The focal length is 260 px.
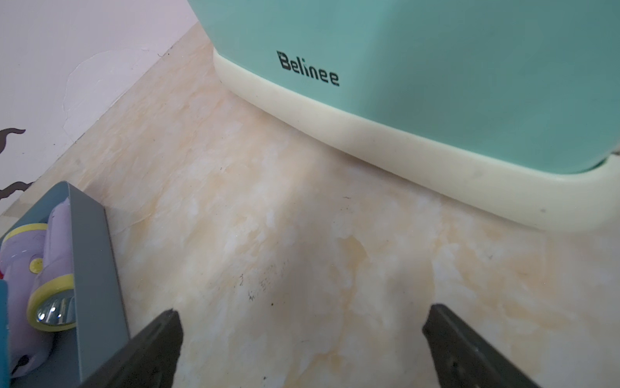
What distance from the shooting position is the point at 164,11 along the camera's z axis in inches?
16.85

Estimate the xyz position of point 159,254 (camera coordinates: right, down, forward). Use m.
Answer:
(-0.130, 0.048, 0.228)

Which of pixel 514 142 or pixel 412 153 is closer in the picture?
pixel 514 142

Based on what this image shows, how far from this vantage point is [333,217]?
17.8cm

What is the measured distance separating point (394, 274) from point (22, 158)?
590 millimetres

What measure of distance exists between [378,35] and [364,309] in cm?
12.6

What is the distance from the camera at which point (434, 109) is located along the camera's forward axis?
110mm

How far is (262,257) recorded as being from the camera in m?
0.186

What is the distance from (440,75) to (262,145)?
165 millimetres

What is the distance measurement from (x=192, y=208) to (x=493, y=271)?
8.76 inches

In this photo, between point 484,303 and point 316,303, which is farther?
point 316,303

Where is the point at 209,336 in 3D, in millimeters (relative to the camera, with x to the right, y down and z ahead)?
(-67, 88, 178)

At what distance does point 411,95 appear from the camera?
11.2 centimetres

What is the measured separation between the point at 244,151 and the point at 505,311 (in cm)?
20.9

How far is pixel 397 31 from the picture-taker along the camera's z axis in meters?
0.093

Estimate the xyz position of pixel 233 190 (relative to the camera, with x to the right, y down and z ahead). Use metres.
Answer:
(-0.066, -0.003, 0.224)

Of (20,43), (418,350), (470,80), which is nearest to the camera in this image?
(470,80)

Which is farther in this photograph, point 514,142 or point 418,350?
point 418,350

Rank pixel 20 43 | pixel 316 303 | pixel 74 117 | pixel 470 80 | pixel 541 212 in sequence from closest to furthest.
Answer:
1. pixel 470 80
2. pixel 541 212
3. pixel 316 303
4. pixel 20 43
5. pixel 74 117

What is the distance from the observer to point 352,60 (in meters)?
0.117

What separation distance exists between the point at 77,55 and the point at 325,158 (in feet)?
1.513

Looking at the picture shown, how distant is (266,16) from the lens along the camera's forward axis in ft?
0.429

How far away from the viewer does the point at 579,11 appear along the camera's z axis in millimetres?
62
